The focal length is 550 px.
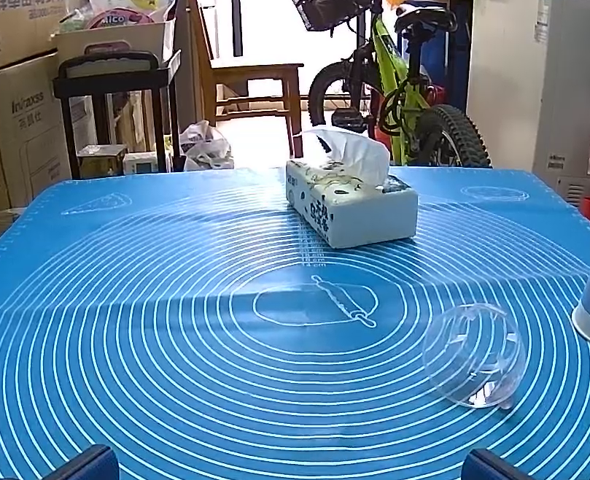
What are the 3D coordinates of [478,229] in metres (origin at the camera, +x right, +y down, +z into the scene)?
(0.190, -0.015, 0.548)

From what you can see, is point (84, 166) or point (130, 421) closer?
point (130, 421)

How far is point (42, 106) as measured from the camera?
0.92 m

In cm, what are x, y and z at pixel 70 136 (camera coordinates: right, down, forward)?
(-39.2, -19.2, 89.5)

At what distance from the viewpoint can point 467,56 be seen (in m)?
1.98

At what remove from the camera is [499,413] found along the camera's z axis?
30.3 cm

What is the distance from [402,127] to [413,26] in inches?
8.81

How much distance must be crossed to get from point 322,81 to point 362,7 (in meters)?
0.33

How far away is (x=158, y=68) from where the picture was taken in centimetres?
87.1

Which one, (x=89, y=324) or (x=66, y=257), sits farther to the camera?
(x=66, y=257)

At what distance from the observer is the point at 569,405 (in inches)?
12.02

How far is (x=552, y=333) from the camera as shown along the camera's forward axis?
0.38 metres

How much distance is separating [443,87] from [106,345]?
2.05 meters

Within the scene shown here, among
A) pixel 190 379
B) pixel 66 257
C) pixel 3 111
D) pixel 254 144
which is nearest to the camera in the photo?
pixel 190 379

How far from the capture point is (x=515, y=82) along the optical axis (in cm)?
156.1

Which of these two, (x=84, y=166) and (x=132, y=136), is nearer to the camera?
(x=84, y=166)

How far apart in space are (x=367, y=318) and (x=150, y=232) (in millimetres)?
260

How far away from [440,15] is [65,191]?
30.23 inches

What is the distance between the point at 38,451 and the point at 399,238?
1.219ft

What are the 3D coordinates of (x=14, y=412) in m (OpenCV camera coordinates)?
(-0.182, 0.106, 0.305)

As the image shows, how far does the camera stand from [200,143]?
180.9cm

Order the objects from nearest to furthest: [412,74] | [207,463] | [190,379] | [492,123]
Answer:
[207,463], [190,379], [412,74], [492,123]

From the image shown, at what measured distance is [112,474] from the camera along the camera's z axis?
4.75 inches
